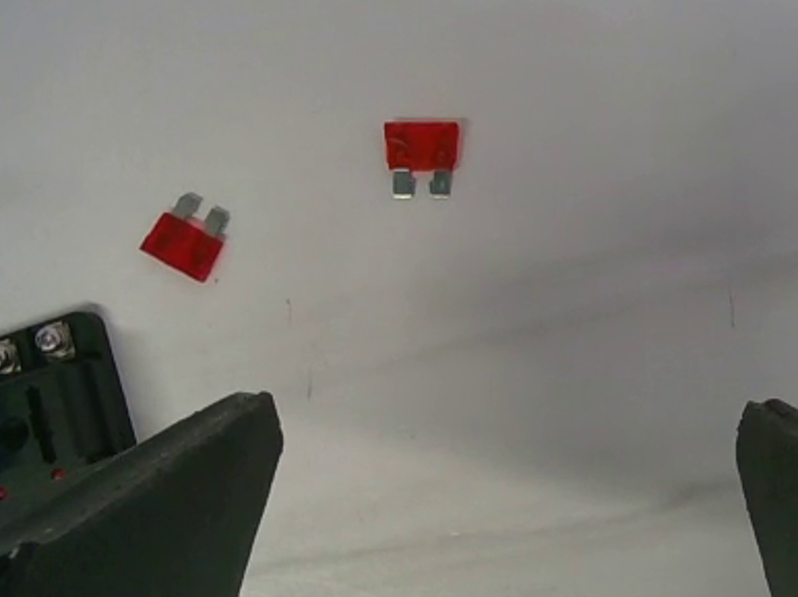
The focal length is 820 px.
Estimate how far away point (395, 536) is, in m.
0.205
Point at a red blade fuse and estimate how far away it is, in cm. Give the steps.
Location: (422, 145)
Edges: (387, 159), (457, 159)
Size in pixels = 457 - 387 = 70 px
True size: about 1.8 cm
Depth = focal length * true size / size in pixels = 820 * 1.8 / 70 = 21.1 cm
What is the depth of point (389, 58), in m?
0.212
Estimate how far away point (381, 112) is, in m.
0.211
